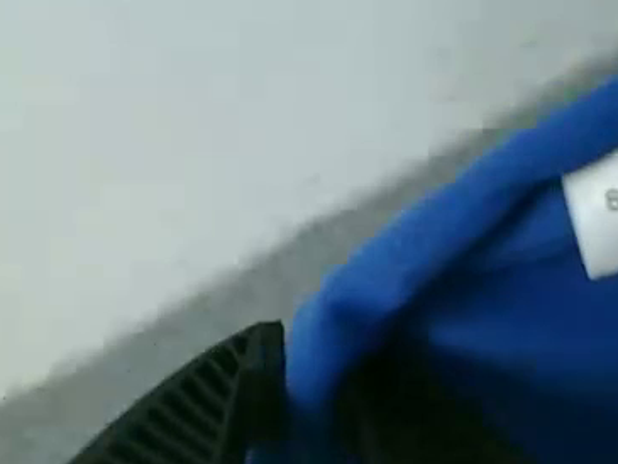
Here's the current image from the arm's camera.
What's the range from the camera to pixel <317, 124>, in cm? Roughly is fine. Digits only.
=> 53
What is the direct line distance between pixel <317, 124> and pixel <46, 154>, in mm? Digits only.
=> 182
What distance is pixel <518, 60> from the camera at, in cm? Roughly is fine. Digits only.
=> 53
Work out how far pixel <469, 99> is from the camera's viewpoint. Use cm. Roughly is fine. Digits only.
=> 54
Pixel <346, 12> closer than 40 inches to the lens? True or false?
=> True
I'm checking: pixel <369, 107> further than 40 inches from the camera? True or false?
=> False
